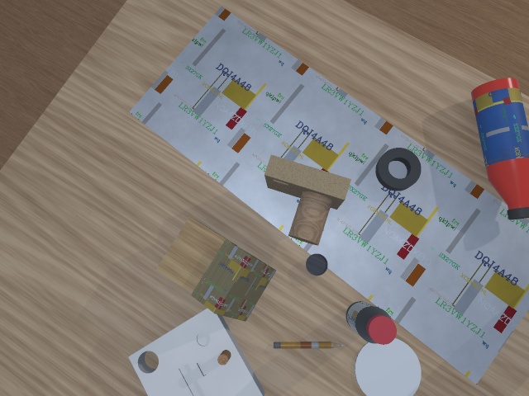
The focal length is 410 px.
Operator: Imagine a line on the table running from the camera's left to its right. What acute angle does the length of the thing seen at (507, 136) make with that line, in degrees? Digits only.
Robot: 85
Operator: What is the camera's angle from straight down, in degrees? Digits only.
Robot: 11
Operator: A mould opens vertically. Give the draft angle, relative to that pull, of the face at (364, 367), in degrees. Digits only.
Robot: 90
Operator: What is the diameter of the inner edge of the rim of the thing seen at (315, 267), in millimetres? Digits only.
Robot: 29
